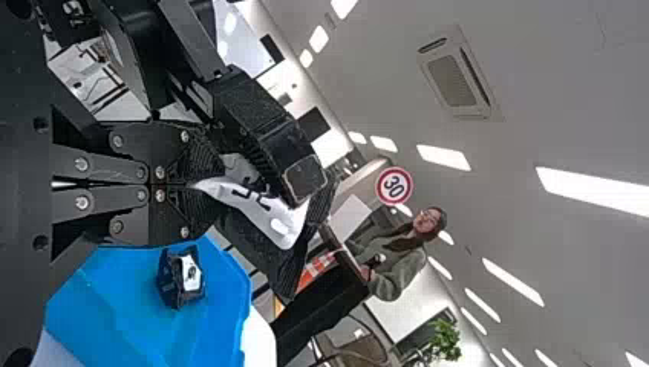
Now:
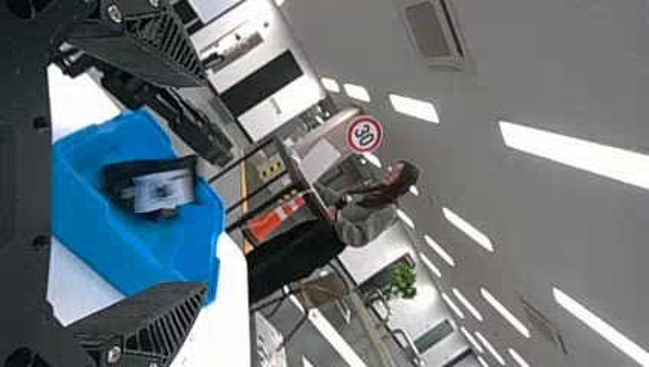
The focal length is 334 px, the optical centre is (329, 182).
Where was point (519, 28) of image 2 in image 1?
[547, 74]
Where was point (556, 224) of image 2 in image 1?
[616, 276]
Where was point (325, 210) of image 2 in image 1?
[357, 269]
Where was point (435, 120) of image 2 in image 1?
[466, 167]
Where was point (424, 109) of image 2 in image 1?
[454, 157]
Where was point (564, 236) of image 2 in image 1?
[628, 290]
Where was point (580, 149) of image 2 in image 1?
[634, 193]
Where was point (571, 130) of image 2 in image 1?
[619, 174]
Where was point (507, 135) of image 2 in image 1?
[546, 180]
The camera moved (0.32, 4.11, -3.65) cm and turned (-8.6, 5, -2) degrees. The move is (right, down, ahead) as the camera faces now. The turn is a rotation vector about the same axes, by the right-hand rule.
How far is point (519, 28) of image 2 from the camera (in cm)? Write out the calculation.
Match in image 1: (547, 74)
Lens distortion: small
With the camera's turn undone = (547, 74) rotated by (8.6, -5, 2) degrees = (523, 30)
Shift in x = 523 - 519 = 4 px, too small to triangulate
Depth by eye ~ 225.7 cm
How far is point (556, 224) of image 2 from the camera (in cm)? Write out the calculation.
Match in image 1: (616, 276)
Lens distortion: small
With the camera's turn undone = (616, 276) rotated by (8.6, -5, 2) degrees = (559, 228)
Shift in y = 228 - 224 = 4 px, too small to triangulate
Depth by eye ~ 321.1 cm
